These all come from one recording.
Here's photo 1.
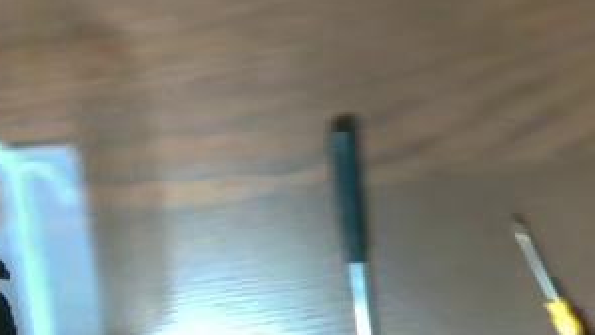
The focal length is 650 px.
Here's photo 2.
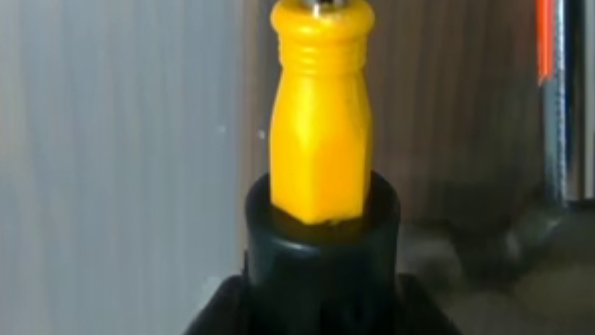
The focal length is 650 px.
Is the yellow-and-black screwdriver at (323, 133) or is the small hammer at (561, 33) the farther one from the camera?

The small hammer is deeper.

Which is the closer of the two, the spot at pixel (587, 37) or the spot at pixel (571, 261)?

The spot at pixel (587, 37) sits closer.

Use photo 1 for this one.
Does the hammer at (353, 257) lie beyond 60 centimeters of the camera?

No.

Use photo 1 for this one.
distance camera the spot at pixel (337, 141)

Its depth is about 39.4 centimeters.

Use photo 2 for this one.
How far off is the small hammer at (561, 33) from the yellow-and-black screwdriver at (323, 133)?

~6.4 centimeters

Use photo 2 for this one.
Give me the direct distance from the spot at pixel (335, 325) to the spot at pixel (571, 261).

My estimate is 7.7 centimeters.

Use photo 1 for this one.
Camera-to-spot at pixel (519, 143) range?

Roughly 38.9 centimeters.

